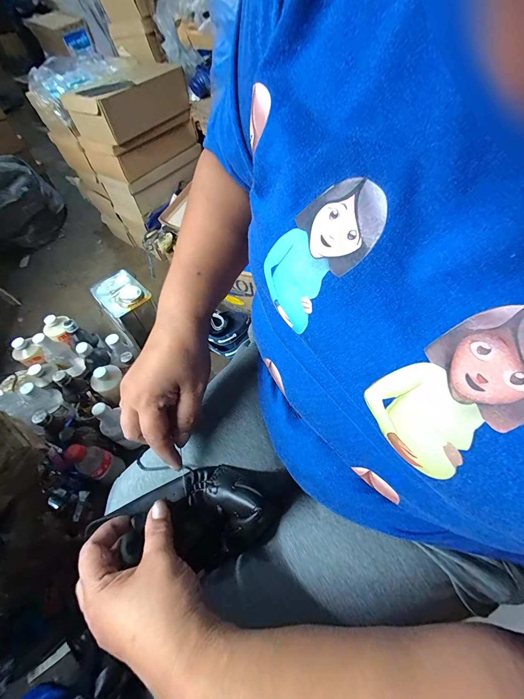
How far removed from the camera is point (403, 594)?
232mm

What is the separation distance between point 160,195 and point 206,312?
3.036ft

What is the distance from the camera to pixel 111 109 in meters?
0.764

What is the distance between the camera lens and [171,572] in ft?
0.668

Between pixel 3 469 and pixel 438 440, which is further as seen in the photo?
pixel 3 469

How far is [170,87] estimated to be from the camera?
0.868 metres

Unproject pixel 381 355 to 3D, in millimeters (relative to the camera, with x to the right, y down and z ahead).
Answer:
(58, 3, 143)

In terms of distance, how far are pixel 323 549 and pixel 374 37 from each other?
332 mm

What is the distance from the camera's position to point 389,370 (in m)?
0.142

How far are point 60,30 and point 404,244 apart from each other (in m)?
2.264

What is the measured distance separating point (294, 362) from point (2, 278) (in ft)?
4.672

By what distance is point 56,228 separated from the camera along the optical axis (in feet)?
4.335

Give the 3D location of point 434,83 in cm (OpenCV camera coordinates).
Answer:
(7.2, -11.0, 12.3)

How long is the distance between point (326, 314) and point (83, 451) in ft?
2.031

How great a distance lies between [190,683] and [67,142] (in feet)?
4.188

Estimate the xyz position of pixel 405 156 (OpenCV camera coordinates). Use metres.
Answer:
(0.066, -0.089, 0.137)

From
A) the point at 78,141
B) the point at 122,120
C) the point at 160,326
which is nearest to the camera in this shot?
the point at 160,326

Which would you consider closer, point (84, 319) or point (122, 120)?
point (122, 120)

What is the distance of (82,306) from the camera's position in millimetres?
1100

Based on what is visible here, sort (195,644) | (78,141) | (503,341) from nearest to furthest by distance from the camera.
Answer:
(503,341)
(195,644)
(78,141)

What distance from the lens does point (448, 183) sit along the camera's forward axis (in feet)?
0.420

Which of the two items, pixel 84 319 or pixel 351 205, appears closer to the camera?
pixel 351 205

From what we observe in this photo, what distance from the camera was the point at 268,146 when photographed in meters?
0.168
